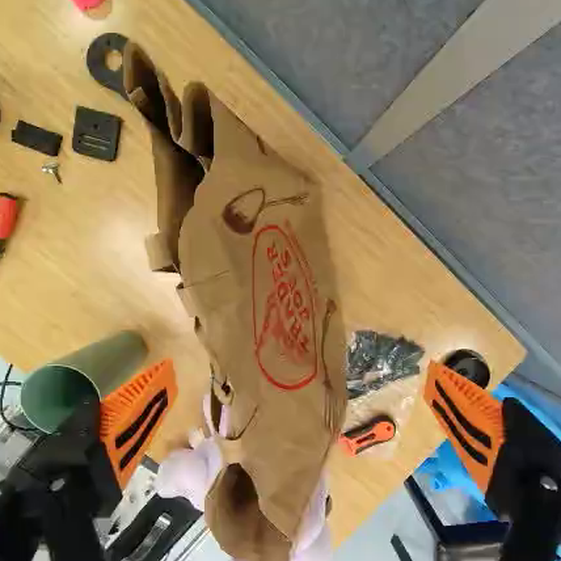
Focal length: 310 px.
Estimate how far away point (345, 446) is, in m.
0.585
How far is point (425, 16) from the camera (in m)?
0.243
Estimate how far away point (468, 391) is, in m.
0.146
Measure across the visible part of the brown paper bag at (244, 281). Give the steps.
Physical size: about 33.2 cm
Opposite edges: (213, 96), (289, 551)
Size in the image = sqrt((289 - 213)^2 + (551 - 96)^2) = 461 px
